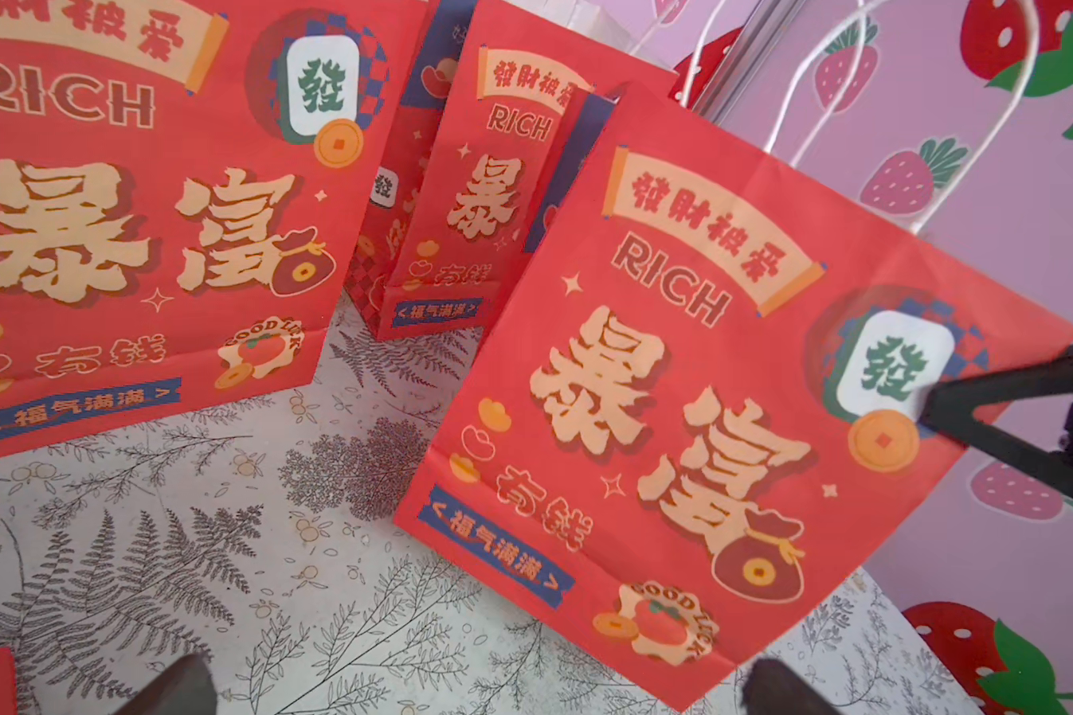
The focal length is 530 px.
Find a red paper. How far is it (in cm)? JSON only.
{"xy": [526, 61], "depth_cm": 35.4}
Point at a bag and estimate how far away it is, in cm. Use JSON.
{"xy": [96, 94], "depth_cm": 19.8}
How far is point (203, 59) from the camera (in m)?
0.209
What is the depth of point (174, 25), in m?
0.196
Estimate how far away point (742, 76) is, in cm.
68.6
